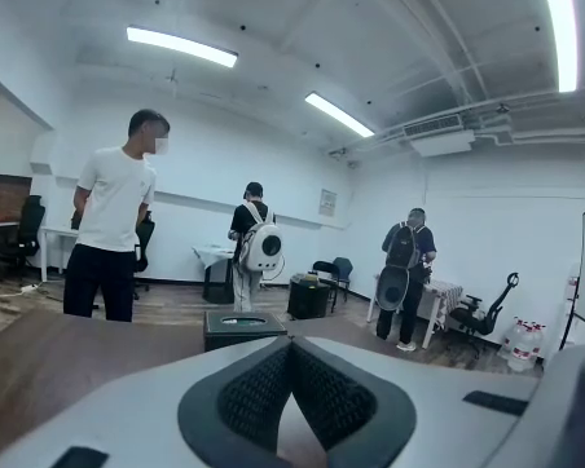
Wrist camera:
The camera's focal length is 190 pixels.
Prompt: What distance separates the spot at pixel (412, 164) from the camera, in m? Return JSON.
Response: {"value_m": 3.66}

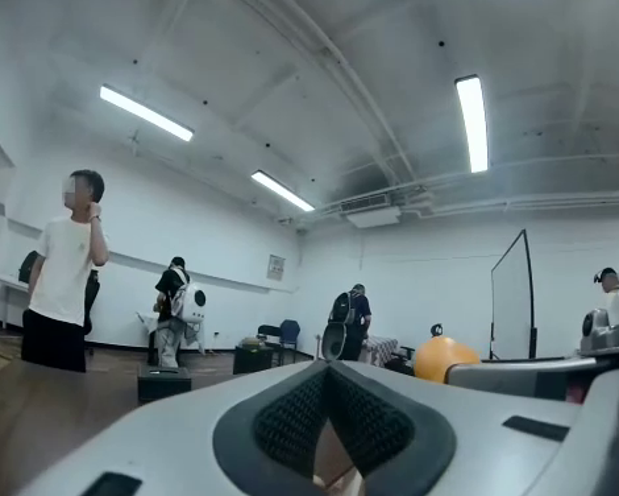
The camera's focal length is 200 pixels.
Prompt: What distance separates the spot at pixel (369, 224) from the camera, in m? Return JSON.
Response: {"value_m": 4.07}

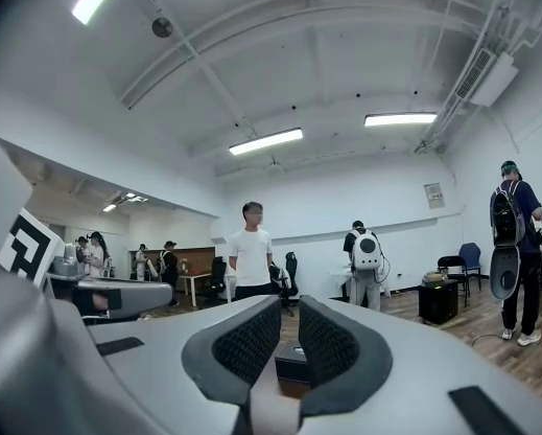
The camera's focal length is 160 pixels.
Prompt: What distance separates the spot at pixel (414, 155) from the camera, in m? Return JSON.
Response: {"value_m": 2.93}

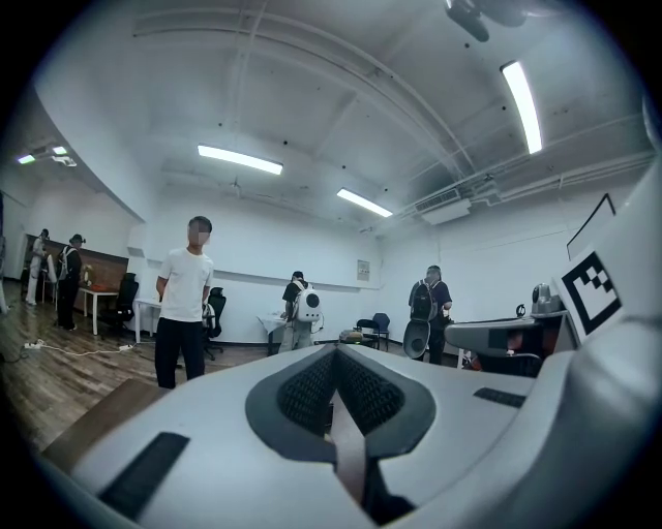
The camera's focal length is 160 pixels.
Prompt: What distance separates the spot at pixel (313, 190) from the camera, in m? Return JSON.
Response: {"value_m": 3.43}

